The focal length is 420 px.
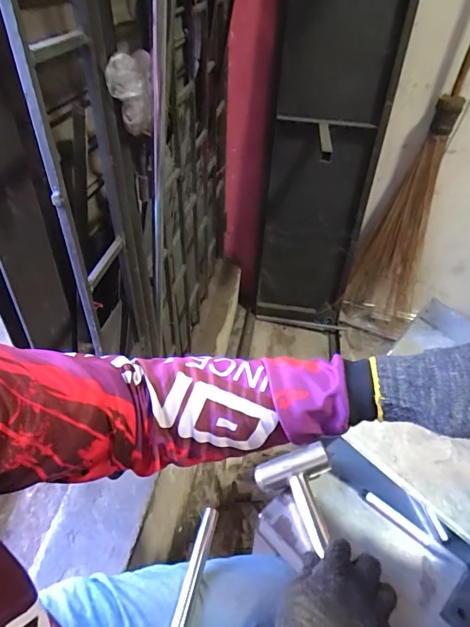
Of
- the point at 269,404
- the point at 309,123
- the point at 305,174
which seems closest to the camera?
the point at 269,404

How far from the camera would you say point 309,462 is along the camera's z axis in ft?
1.784

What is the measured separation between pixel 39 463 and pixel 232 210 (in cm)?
118.8

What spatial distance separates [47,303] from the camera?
0.660 meters

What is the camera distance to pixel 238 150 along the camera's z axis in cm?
128.7

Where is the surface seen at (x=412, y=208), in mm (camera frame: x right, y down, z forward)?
(522, -308, 1224)

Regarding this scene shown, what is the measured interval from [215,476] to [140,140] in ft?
2.752

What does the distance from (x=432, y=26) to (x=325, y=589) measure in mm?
1254

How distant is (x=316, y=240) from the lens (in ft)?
4.466

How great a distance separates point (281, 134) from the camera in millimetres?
1137

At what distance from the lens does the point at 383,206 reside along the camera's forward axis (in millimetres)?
1301

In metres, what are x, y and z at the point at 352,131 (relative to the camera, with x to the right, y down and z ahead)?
(0.313, -0.483, 1.107)

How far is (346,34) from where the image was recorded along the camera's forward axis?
106.2cm

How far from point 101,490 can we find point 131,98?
59.3cm

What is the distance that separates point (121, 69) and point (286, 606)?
59.2 cm

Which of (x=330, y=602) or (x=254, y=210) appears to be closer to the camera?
(x=330, y=602)

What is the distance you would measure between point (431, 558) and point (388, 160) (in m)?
1.059

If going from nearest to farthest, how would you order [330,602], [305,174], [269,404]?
1. [269,404]
2. [330,602]
3. [305,174]

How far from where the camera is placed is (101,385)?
331 mm

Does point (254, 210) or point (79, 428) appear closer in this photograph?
point (79, 428)

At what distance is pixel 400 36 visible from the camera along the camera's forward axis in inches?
42.15

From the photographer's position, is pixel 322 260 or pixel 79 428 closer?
pixel 79 428

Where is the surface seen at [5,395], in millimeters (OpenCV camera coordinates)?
(-147, 53, 267)
